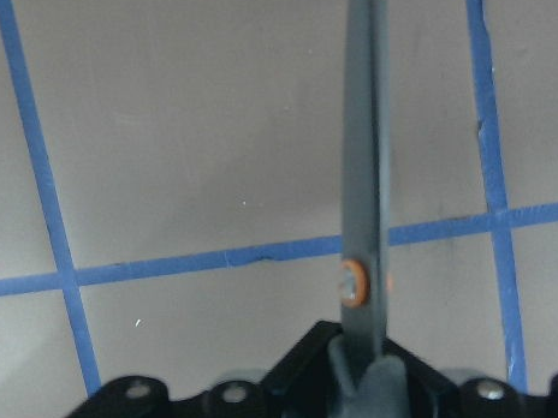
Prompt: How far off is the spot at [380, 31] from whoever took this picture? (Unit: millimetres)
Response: Approximately 131 millimetres

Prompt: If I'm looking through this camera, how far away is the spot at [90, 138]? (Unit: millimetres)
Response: Approximately 305 millimetres

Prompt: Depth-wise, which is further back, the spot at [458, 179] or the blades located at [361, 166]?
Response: The spot at [458, 179]

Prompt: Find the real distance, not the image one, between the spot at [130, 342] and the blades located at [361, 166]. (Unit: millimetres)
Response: Approximately 232 millimetres

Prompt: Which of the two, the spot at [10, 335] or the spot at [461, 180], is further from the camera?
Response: The spot at [10, 335]

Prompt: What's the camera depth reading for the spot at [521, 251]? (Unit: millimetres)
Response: Approximately 289 millimetres

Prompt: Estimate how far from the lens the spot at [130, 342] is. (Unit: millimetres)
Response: Approximately 323 millimetres

